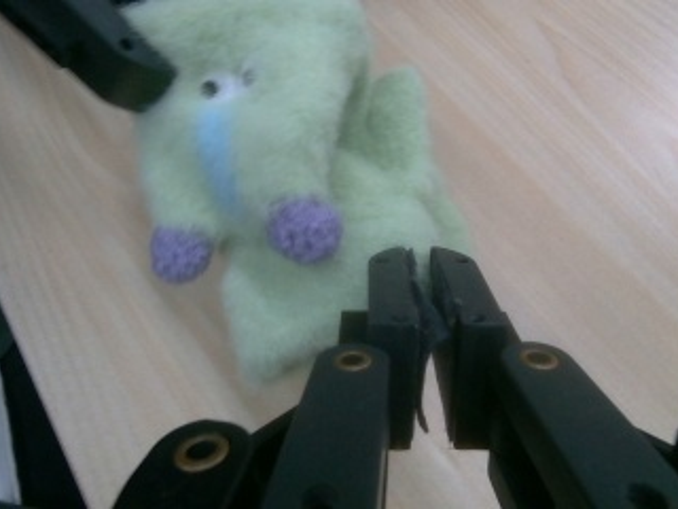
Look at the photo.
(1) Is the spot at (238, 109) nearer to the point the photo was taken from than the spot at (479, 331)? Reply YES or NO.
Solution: NO
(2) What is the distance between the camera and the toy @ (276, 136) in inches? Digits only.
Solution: 4.3
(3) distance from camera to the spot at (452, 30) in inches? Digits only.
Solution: 8.7
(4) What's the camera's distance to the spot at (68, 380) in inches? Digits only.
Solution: 6.2
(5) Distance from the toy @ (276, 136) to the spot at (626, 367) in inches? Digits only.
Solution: 5.4
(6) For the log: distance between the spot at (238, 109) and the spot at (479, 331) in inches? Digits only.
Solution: 2.6
